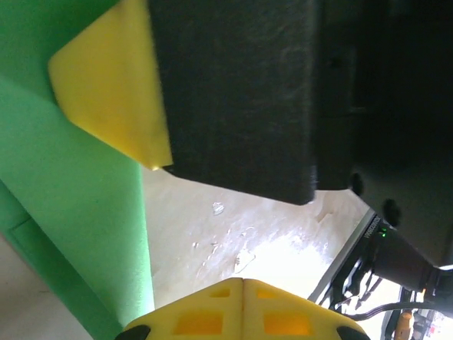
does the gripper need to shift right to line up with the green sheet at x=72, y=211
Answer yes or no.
No

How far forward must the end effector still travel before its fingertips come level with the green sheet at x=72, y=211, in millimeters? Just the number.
9

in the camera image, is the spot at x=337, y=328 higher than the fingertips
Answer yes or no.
No

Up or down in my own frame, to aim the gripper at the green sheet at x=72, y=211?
up

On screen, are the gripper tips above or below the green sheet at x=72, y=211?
Below

